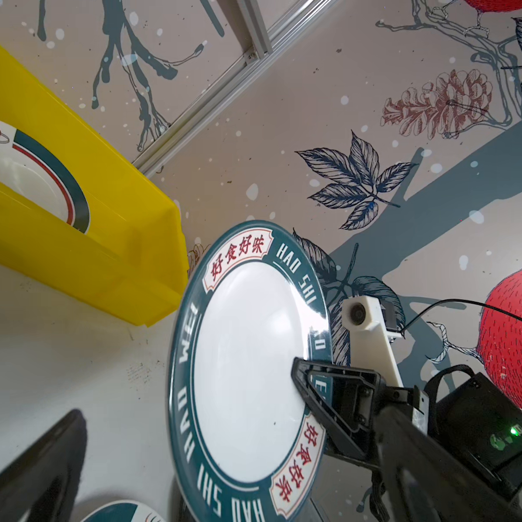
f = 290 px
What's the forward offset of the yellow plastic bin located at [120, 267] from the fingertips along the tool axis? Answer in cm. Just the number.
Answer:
26.5
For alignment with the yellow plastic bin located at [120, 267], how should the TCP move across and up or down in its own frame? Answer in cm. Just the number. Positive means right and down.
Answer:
-13.9, 9.3
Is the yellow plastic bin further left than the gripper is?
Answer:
yes
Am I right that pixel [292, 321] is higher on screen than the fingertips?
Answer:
yes
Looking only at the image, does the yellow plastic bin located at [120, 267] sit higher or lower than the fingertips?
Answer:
higher
